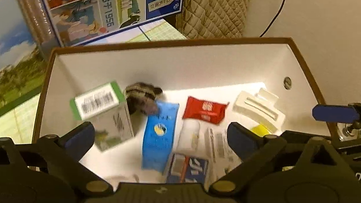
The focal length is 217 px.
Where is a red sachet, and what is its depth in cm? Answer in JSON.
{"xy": [206, 107], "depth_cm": 31.5}
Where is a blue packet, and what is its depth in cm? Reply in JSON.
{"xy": [160, 135], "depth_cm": 30.2}
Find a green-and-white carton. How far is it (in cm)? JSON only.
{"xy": [103, 114], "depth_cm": 21.1}
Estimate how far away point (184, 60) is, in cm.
29.7
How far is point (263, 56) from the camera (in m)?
0.306
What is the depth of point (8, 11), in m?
0.214
